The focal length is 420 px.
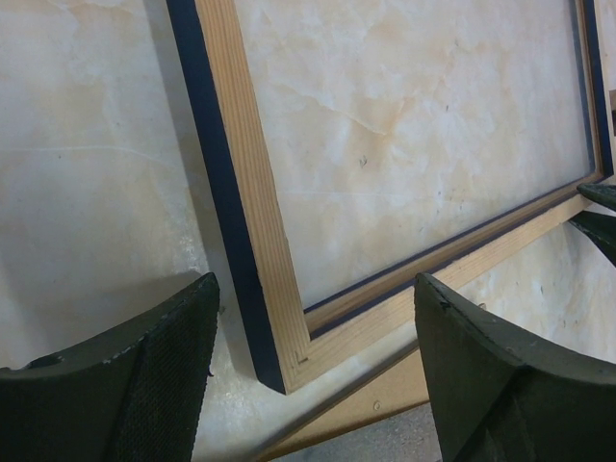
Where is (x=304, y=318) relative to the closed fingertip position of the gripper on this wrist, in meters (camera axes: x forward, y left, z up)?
(0.008, 0.004, -0.013)

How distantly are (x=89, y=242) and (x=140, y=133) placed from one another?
1.55 inches

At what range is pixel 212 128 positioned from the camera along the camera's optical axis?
0.145m

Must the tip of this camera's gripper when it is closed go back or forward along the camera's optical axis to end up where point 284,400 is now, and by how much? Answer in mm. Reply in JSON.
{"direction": "forward", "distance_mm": 23}

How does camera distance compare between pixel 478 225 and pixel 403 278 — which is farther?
pixel 478 225

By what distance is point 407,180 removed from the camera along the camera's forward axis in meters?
0.229

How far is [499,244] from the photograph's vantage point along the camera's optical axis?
0.872ft

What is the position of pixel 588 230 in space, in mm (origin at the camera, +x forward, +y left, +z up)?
(349, -241, 0)

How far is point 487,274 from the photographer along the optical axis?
0.917ft

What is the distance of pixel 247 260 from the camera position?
0.147 m

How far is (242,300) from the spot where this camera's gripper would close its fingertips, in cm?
2.9

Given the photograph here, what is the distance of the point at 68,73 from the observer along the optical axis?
5.02 inches

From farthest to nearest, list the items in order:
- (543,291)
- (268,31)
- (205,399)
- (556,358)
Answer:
(543,291), (268,31), (205,399), (556,358)

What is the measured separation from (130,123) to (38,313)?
65mm

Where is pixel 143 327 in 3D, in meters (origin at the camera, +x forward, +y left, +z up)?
(0.096, 0.038, -0.022)

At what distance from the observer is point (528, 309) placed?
12.54 inches

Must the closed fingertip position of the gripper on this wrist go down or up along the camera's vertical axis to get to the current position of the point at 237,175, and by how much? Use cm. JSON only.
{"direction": "up", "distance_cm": 3.8}

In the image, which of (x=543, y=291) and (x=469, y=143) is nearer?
(x=469, y=143)

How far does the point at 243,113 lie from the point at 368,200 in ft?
0.284

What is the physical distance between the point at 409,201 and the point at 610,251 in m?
0.229

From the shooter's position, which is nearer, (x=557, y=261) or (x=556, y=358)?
(x=556, y=358)

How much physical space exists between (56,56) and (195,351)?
0.320ft

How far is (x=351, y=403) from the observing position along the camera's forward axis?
7.45 inches

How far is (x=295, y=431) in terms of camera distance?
172 millimetres

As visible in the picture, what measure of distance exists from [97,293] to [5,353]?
0.091 feet

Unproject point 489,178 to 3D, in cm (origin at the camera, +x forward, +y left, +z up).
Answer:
(28.6, -12.6, 3.6)

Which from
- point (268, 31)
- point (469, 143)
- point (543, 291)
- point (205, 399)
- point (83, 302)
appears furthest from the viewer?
point (543, 291)
